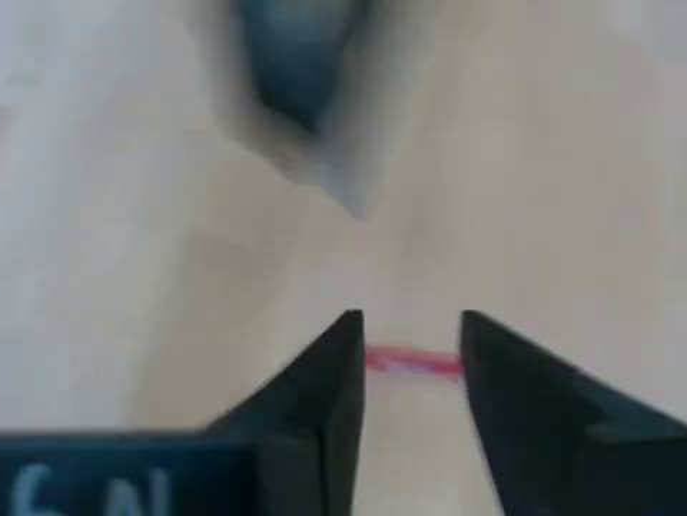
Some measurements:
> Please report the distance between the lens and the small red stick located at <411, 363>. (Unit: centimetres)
19.8 cm
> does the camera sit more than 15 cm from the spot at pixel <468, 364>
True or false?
false
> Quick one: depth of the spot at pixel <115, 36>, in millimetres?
242 mm
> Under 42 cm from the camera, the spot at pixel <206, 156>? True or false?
true
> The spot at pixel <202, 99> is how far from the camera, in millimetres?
232 mm
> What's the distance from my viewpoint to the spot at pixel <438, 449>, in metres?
0.188 m
